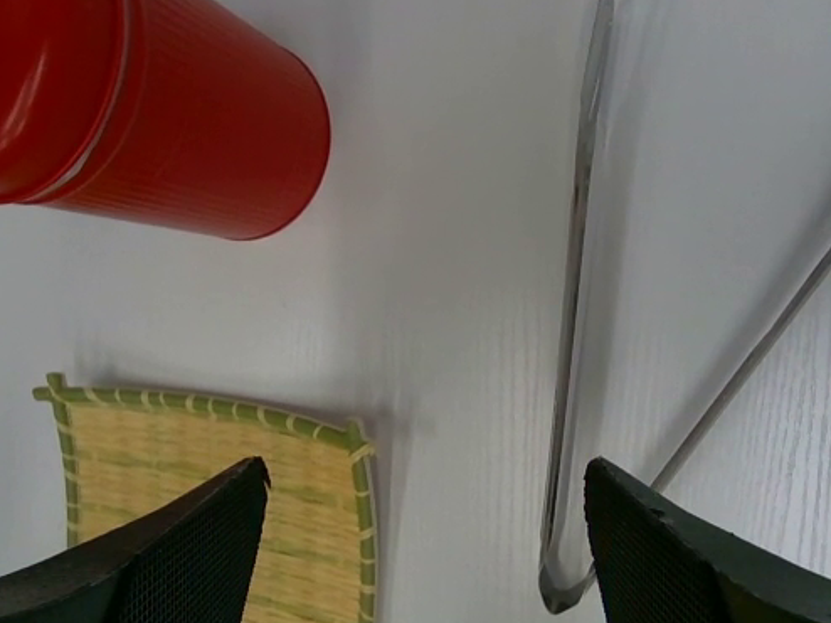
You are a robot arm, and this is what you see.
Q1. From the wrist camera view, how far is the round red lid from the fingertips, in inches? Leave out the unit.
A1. 6.7

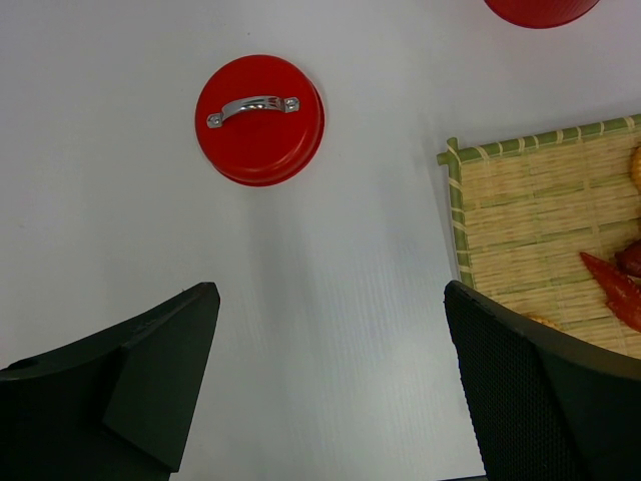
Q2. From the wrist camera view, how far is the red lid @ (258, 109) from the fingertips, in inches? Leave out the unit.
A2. 7.9

